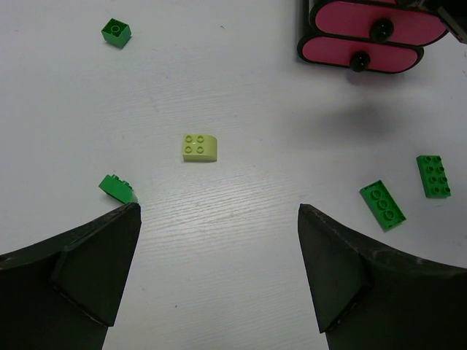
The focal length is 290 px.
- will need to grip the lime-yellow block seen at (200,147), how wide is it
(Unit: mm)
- 48 mm
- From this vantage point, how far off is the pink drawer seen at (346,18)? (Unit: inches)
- 15.6 in
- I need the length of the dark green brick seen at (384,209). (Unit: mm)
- 63 mm
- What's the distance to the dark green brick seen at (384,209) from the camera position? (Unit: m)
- 0.395 m
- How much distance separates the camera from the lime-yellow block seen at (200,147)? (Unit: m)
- 0.393 m
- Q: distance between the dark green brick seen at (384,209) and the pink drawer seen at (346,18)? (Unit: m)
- 0.272 m
